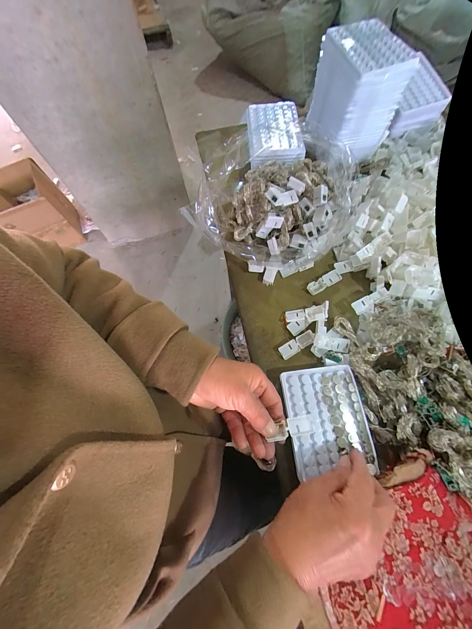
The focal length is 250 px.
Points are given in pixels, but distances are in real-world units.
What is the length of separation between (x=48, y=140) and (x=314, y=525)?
3.690 feet

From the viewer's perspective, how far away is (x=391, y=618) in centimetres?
24.7

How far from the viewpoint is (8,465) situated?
134mm

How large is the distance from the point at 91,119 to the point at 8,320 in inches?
34.93

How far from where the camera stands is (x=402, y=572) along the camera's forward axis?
10.25 inches

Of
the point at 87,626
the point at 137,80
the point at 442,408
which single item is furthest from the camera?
the point at 137,80

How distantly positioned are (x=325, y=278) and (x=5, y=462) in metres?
0.39

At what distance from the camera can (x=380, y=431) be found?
310 mm

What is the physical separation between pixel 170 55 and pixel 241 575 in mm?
2374

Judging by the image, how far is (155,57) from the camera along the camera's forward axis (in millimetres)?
1586

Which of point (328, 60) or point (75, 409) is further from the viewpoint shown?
point (328, 60)

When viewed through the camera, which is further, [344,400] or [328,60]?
[328,60]

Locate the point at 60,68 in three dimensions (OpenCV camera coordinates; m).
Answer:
(-0.440, -0.618, 0.629)

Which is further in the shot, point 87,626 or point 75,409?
point 75,409

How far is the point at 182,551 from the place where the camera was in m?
0.29

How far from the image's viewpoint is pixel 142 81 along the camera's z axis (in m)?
0.69

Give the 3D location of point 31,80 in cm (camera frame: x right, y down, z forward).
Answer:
(-51.6, -59.3, 63.3)

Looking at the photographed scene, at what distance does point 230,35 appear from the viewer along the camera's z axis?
1.32 m

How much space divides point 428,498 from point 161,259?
125.1cm

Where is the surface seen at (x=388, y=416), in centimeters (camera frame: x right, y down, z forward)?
(19.1, 12.8, 31.4)

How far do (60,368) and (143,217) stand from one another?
3.636 feet

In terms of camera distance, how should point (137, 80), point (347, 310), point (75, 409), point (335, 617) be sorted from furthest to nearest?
point (137, 80)
point (347, 310)
point (335, 617)
point (75, 409)

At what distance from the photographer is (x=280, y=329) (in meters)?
0.38
